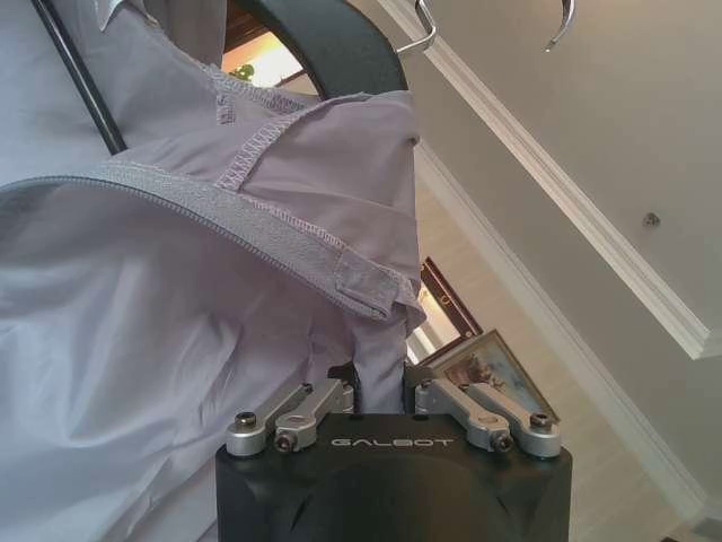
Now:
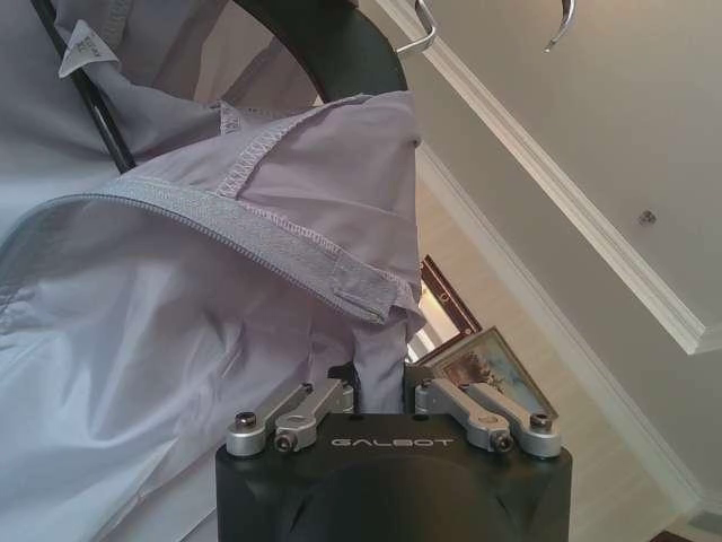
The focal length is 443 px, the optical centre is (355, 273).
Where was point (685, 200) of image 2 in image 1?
[689, 201]
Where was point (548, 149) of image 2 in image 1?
[550, 150]
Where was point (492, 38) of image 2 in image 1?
[493, 37]
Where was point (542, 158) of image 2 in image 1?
[543, 159]
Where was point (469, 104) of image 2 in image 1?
[470, 104]
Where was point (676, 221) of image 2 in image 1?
[679, 223]
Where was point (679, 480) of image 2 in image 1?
[682, 486]
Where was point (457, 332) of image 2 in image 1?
[457, 335]
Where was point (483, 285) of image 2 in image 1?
[483, 287]
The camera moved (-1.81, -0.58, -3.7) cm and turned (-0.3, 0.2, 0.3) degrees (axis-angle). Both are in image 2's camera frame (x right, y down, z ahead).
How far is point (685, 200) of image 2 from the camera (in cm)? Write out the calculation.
In image 1: (689, 201)
Lens distortion: small
Corrected for the turn = (689, 201) rotated by (0.3, -0.2, -0.3) degrees = (686, 197)
Disparity in y = 197 - 200 = -3 px, too small to triangulate
Depth ≈ 209.1 cm
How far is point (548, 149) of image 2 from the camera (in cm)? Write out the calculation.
In image 1: (550, 150)
Lens distortion: small
Corrected for the turn = (550, 150) rotated by (0.3, -0.2, -0.3) degrees = (548, 147)
Disparity in y = 147 - 149 = -2 px, too small to triangulate
Depth ≈ 278.1 cm
